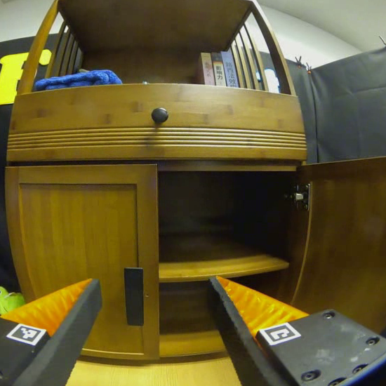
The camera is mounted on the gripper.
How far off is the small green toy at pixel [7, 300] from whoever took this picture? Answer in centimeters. Approx. 38.9 centimeters.
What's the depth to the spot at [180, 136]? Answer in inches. Approx. 13.9 inches.
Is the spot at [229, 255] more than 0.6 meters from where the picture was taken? Nope.
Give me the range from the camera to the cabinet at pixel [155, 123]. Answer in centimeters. Approx. 34.8 centimeters.
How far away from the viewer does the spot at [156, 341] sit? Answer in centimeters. Approx. 38.0 centimeters.
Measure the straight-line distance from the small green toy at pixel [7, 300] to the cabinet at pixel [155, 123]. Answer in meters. Approx. 0.643 meters.
